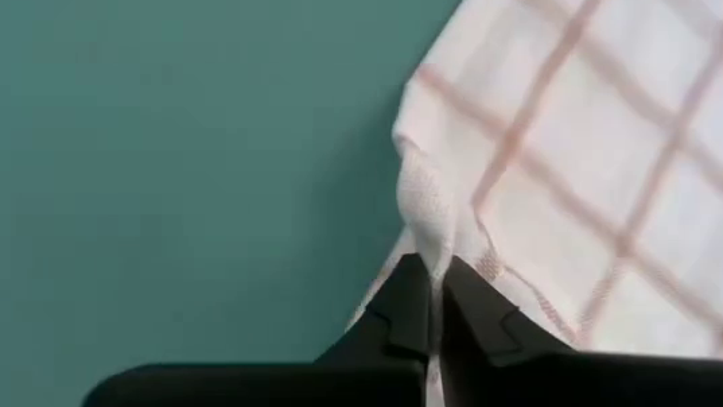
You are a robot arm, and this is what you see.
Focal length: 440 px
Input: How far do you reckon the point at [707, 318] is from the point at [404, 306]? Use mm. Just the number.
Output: 172
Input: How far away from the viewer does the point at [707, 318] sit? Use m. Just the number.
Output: 0.175
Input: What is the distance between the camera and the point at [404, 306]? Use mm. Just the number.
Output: 75
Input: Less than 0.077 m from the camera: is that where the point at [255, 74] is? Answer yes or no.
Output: No
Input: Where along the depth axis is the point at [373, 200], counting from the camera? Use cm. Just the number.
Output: 16.3
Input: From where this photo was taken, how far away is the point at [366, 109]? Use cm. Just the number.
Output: 16.6
